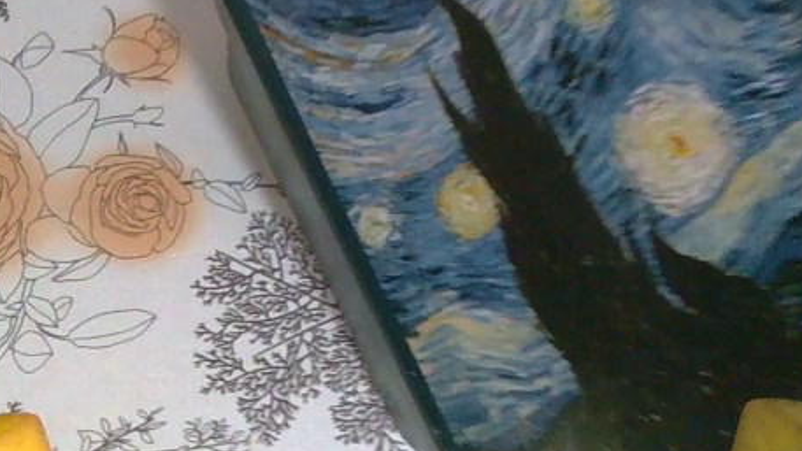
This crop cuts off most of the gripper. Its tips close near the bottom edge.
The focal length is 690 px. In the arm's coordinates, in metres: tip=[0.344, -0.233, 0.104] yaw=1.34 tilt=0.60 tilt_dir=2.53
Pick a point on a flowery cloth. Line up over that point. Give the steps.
Flowery cloth: pixel (53, 234)
Going straight down, the gripper lands at: (305, 356)
Offset right in the image ~ -0.062 m
Offset up in the image ~ 0.032 m
Image right, in the arm's axes = (cos(yaw), sin(yaw)) = (cos(1.34), sin(1.34)) = (0.229, 0.973)
Image up, in the arm's axes = (-sin(yaw), cos(yaw)) = (-0.973, 0.229)
Move = offset right * image right + offset up * image up = -0.062 * (0.229, 0.973) + 0.032 * (-0.973, 0.229) = (-0.045, -0.053) m
Target = tip + move = (0.344, -0.233) + (-0.045, -0.053) = (0.299, -0.286) m
Length of the move = sqrt((-0.045)**2 + (-0.053)**2) = 0.070 m
Lined up to begin with (within 0.02 m)? 0.070 >= 0.02, so no
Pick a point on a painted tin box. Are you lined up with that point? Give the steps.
Painted tin box: pixel (585, 55)
Going straight down, the gripper lands at: (305, 356)
Offset right in the image ~ 0.037 m
Offset up in the image ~ 0.059 m
Image right, in the arm's axes = (cos(yaw), sin(yaw)) = (cos(1.34), sin(1.34)) = (0.229, 0.973)
Image up, in the arm's axes = (-sin(yaw), cos(yaw)) = (-0.973, 0.229)
Move = offset right * image right + offset up * image up = 0.037 * (0.229, 0.973) + 0.059 * (-0.973, 0.229) = (-0.049, 0.050) m
Target = tip + move = (0.344, -0.233) + (-0.049, 0.050) = (0.295, -0.183) m
Length of the move = sqrt((-0.049)**2 + 0.050**2) = 0.070 m
Lined up (within 0.02 m)? 0.070 >= 0.02, so no
